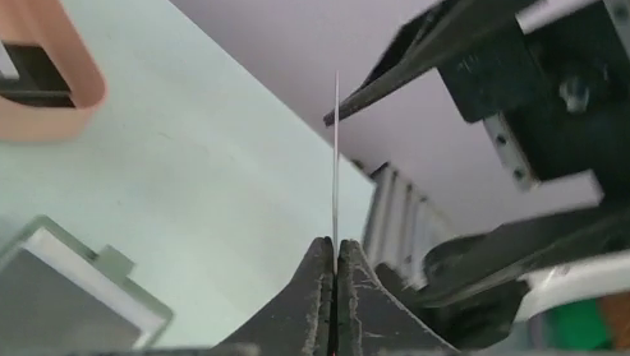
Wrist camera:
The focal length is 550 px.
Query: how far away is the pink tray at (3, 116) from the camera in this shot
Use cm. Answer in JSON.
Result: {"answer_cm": 36.9}
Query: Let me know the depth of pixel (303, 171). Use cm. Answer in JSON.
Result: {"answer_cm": 63.2}
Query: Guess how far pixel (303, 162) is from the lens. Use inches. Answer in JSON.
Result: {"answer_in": 25.4}
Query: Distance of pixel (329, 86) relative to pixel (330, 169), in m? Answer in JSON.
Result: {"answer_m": 0.134}
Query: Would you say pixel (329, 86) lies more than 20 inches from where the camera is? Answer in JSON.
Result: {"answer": true}
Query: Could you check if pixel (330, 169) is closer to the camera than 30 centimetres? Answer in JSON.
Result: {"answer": false}
